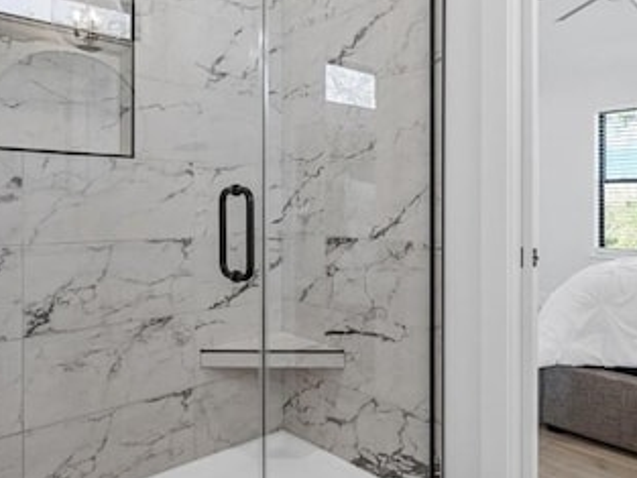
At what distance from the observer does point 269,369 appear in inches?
89.7

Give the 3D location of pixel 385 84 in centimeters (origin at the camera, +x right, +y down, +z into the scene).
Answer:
(24, -56, 208)

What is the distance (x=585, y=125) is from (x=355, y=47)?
168 inches

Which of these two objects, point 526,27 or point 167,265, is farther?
point 167,265

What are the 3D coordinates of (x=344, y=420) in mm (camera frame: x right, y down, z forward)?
(107, 690, 2301)

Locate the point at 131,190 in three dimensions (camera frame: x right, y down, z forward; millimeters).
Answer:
(-690, -187, 2210)

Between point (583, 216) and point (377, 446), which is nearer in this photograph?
point (377, 446)

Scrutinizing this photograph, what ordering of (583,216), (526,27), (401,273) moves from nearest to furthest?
(526,27)
(401,273)
(583,216)

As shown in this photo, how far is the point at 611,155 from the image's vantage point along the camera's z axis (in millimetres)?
5421

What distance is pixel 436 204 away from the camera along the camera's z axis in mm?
2021

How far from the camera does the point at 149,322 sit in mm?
2295

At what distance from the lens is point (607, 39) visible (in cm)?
524

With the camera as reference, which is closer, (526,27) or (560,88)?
(526,27)

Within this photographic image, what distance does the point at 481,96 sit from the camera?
182 cm

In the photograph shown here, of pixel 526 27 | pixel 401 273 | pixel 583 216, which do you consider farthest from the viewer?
pixel 583 216

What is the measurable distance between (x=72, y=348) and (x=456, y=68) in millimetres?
1634

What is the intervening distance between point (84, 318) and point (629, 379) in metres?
2.23

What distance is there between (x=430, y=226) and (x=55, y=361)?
1.37 meters

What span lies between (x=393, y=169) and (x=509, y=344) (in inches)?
28.1

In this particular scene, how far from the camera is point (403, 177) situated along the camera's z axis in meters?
2.07

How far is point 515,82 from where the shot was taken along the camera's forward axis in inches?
69.5

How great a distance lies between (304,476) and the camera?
223 centimetres

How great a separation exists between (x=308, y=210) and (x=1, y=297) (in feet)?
3.51
